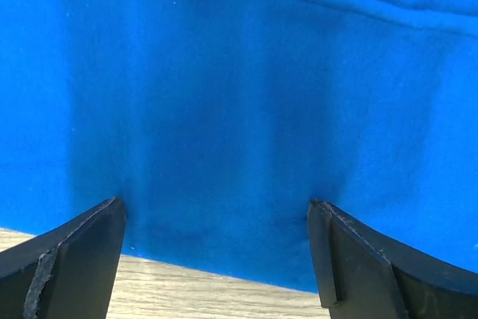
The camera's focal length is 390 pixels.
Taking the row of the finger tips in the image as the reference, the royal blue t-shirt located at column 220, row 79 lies above it.
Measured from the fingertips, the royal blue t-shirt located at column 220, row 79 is 5.1 cm away.
